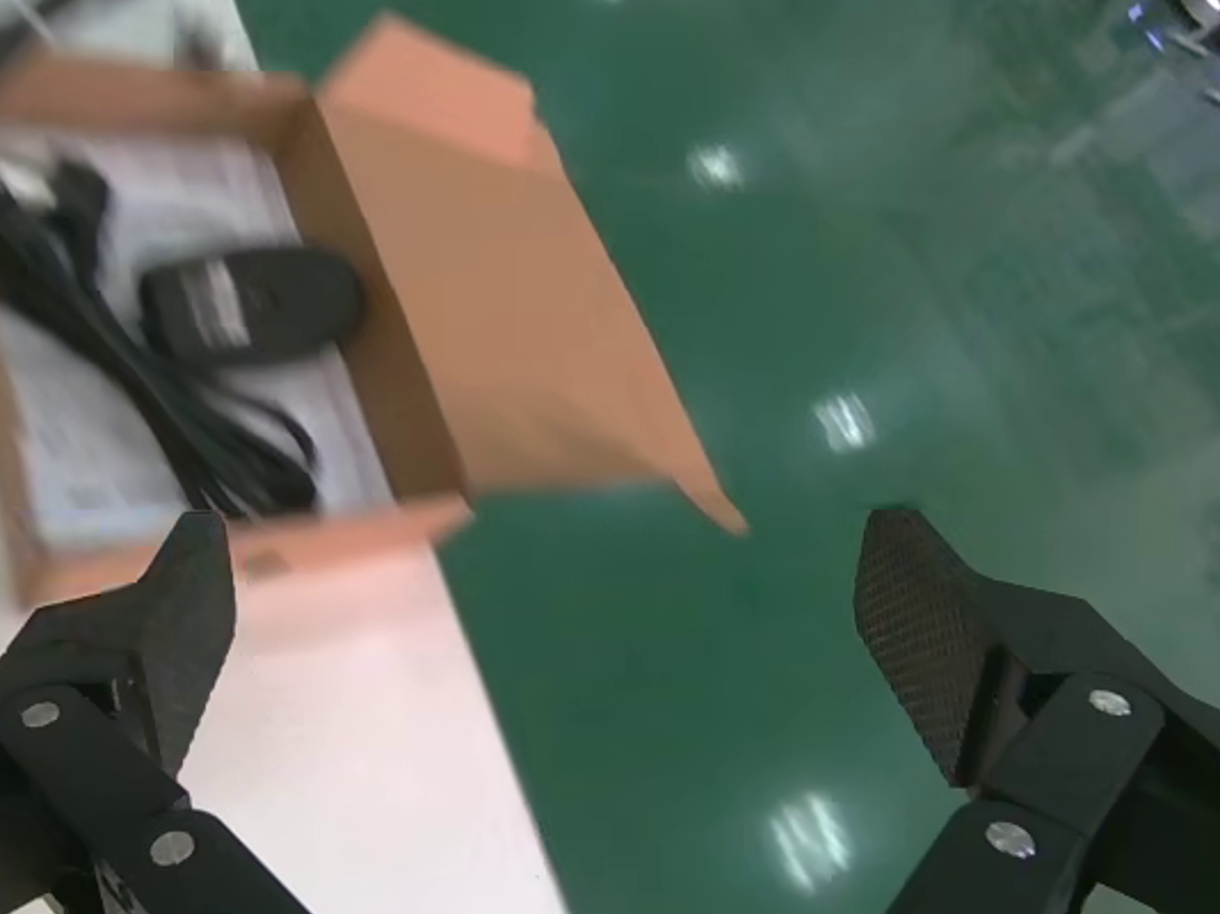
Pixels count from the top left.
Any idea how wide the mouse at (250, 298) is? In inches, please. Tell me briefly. The mouse at (250, 298) is approximately 2.0 inches in width.
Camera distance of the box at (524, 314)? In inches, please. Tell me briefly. The box at (524, 314) has a depth from the camera of 19.8 inches.
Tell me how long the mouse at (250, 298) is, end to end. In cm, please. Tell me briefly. The estimated length of the mouse at (250, 298) is 9.6 centimeters.
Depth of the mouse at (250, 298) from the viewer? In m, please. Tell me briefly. The z-distance from the camera to the mouse at (250, 298) is 0.421 meters.
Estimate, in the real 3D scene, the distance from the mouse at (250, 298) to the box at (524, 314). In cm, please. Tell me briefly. The mouse at (250, 298) and the box at (524, 314) sit about 14.4 centimeters from each other.
